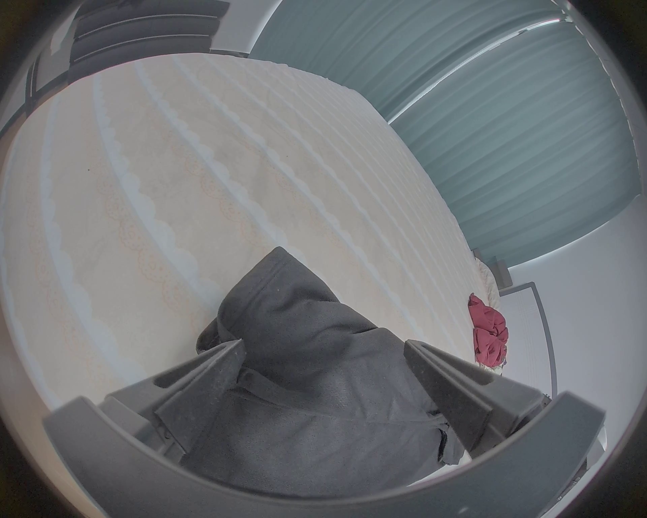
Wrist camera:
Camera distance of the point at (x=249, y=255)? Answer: 136 mm.
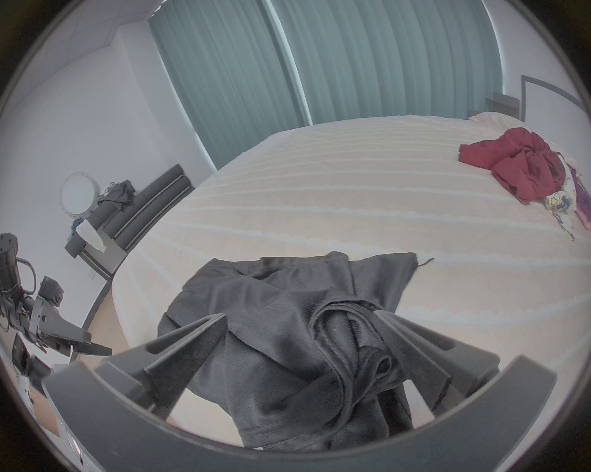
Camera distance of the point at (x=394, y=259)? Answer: 156 mm.
